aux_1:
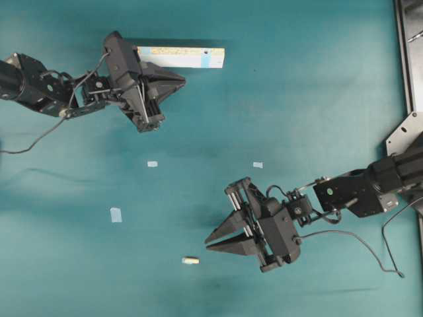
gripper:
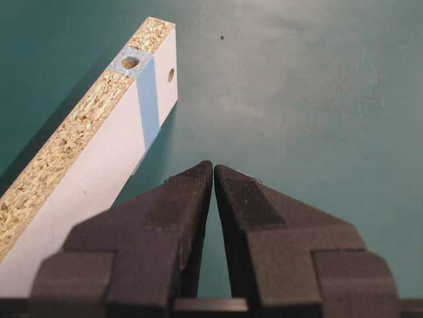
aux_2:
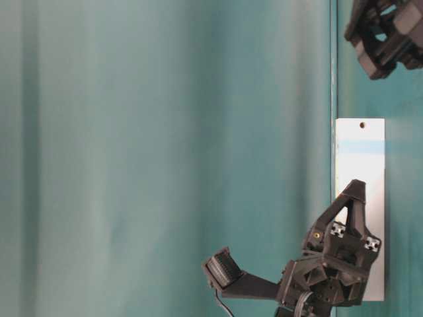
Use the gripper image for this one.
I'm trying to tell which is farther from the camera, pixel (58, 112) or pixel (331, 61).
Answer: pixel (331, 61)
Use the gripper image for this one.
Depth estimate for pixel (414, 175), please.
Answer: 21.0 centimeters
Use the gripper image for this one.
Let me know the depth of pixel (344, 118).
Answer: 23.1 centimeters
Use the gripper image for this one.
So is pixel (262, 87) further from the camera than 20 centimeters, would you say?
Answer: yep
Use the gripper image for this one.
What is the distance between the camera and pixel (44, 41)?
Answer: 25.7 centimeters
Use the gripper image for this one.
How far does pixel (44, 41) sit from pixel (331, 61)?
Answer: 17.6 centimeters
